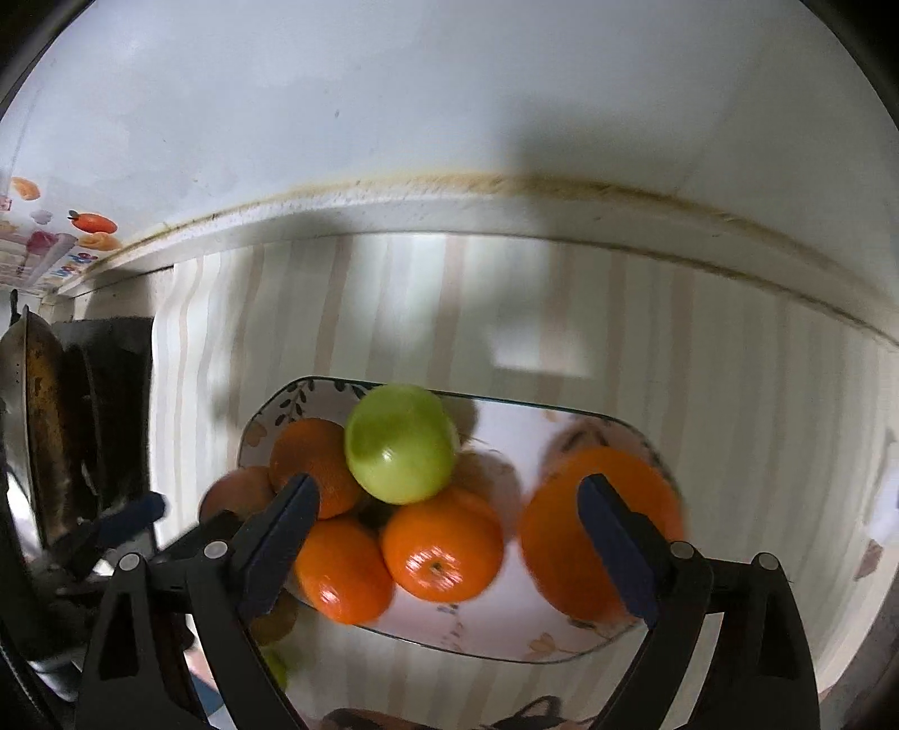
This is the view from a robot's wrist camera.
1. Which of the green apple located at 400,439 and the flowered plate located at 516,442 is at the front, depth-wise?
the green apple
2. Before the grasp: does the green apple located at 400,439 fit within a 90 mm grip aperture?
yes
